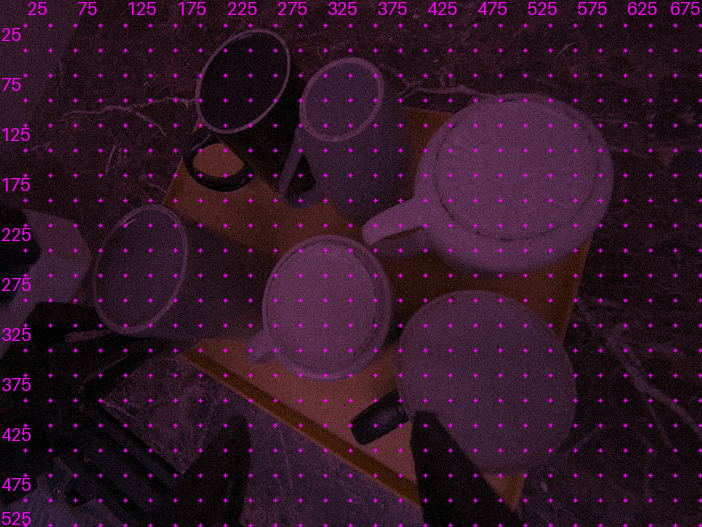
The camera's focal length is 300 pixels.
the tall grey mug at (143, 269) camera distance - 17.3 cm
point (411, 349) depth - 13.5 cm
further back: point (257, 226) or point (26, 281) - point (257, 226)
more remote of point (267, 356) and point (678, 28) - point (678, 28)
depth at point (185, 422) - 26.8 cm
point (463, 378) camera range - 12.8 cm
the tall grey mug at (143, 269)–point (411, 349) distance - 16.3 cm
